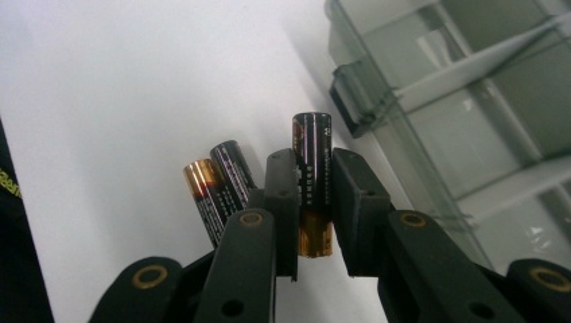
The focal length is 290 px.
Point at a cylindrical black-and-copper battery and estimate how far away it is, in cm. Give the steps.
Location: (311, 124)
Opposite edges: (311, 113), (313, 256)
Span in the image = √((313 - 311)² + (256 - 113)²) = 143 px
Actual span ≈ 4.7 cm
Depth = focal length × actual span / span in the image = 290 × 4.7 / 143 = 9.5 cm
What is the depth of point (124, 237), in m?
0.142
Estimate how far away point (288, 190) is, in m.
0.079
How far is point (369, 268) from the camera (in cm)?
7.6
